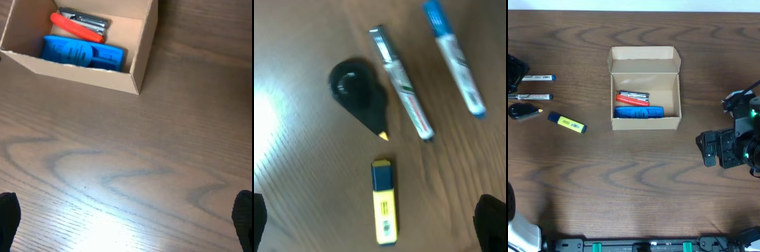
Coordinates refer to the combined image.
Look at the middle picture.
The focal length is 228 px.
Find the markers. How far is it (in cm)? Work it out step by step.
Pixel: (401, 91)
Opposite edges: (374, 27), (429, 141)
Apparent size = sqrt((429 - 374)^2 + (141 - 27)^2) = 127 px
Real size: about 13.9 cm
Distance = focal length * real size / apparent size = 228 * 13.9 / 127 = 25.0 cm
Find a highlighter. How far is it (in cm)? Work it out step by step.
Pixel: (383, 189)
Opposite edges: (374, 203), (395, 202)
Apparent size = sqrt((395 - 374)^2 + (203 - 202)^2) = 21 px
Real size: about 2.5 cm
Distance = focal length * real size / apparent size = 228 * 2.5 / 21 = 27.1 cm
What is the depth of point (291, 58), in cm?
23.7
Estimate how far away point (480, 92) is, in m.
0.268
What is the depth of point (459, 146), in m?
0.281
